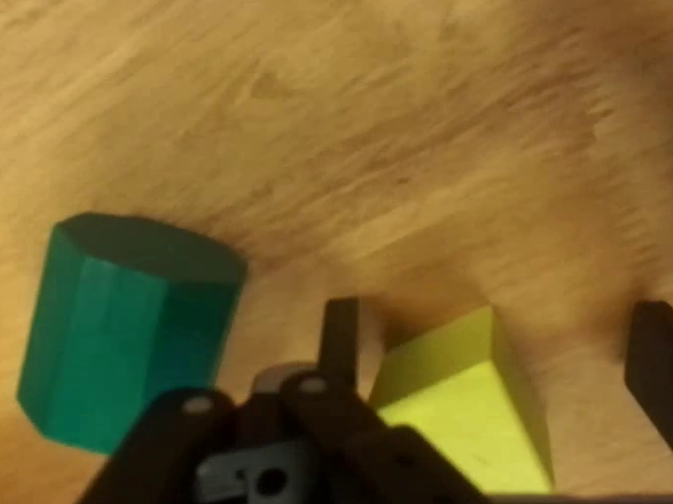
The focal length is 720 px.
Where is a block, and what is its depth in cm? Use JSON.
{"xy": [141, 280], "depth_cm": 12.8}
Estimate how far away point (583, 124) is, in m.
0.157
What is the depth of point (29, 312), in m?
0.169
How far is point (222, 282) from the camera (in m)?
0.139
